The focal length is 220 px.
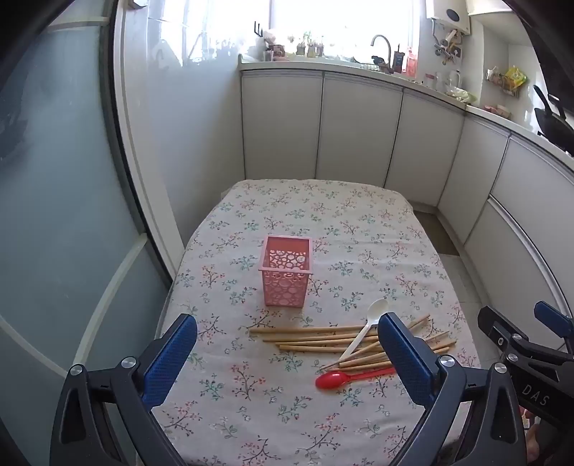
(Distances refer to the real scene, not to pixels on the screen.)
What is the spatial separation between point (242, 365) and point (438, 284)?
44.1cm

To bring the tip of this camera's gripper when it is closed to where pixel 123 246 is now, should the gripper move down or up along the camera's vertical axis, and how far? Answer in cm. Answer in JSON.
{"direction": "up", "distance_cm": 4.4}

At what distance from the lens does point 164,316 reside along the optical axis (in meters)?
0.347

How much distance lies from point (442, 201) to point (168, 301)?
146.3cm

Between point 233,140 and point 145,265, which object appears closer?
point 145,265

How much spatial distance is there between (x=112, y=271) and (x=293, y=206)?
49.2 cm

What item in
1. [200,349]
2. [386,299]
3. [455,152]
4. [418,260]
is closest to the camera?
[200,349]

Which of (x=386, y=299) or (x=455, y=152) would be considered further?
(x=455, y=152)

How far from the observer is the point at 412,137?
0.927 m

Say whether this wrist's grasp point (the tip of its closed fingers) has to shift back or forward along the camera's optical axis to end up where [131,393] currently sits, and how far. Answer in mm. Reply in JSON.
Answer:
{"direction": "back", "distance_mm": 84}

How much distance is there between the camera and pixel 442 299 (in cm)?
39.1

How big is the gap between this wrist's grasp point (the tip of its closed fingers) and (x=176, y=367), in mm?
73

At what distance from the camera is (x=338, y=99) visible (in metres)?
0.870

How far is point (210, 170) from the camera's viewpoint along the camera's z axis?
31.04 inches

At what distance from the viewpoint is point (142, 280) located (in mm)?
321

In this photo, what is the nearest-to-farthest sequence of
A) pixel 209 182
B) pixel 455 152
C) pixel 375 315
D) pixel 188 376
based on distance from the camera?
1. pixel 188 376
2. pixel 375 315
3. pixel 209 182
4. pixel 455 152

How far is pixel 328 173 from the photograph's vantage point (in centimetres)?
115.7

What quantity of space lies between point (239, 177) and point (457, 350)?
3.877ft

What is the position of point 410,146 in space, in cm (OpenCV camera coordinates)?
(65.9, -57.0, 96.5)

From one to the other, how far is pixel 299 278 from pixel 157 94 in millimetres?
552

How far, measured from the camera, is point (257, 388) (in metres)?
0.276

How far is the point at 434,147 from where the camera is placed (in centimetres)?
93.2

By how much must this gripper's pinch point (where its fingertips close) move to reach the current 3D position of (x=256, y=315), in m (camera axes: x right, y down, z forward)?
(-0.054, 0.075, 0.238)

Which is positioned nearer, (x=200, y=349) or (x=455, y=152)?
(x=200, y=349)

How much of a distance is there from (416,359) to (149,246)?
0.397 m

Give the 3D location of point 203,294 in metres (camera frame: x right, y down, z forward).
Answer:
(-0.160, 0.080, 0.391)

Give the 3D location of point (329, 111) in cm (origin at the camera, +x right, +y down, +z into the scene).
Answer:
(20.2, -69.3, 92.2)
